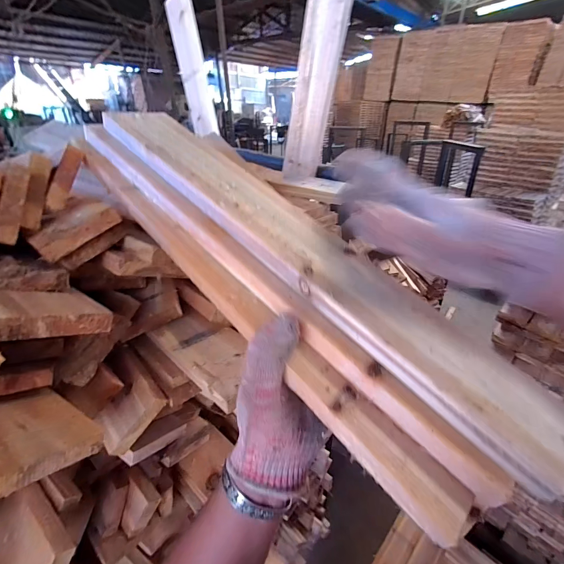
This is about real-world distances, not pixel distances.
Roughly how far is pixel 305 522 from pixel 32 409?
1109mm

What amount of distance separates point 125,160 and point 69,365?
20.7cm

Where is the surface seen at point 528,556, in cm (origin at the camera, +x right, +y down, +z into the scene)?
(77.9, 86.6, 88.1)

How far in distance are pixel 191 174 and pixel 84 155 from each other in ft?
0.464

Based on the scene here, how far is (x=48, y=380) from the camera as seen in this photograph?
0.277 m

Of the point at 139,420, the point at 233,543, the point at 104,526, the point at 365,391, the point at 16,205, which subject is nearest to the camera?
the point at 365,391

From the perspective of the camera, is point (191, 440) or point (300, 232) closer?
point (300, 232)

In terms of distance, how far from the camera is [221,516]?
24.6 cm

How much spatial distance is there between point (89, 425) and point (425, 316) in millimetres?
275

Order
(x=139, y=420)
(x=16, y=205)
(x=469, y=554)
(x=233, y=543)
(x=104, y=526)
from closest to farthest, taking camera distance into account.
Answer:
1. (x=233, y=543)
2. (x=16, y=205)
3. (x=139, y=420)
4. (x=104, y=526)
5. (x=469, y=554)

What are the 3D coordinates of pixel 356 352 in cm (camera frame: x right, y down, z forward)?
(5.4, 5.0, 21.2)

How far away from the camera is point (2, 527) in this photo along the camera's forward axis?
315 millimetres

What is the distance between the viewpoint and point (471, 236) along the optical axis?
202 mm

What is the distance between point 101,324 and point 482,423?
285 millimetres

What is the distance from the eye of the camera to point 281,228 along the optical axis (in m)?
0.271

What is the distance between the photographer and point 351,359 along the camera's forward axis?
20.7 centimetres

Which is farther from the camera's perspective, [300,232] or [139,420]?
[139,420]

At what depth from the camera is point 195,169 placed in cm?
31.2

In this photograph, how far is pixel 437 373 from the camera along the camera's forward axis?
18.9 cm

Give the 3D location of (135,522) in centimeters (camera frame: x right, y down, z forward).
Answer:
(-18.3, 30.5, 39.7)

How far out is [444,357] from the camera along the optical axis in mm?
202

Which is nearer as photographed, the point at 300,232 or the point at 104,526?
the point at 300,232

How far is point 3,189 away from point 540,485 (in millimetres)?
447
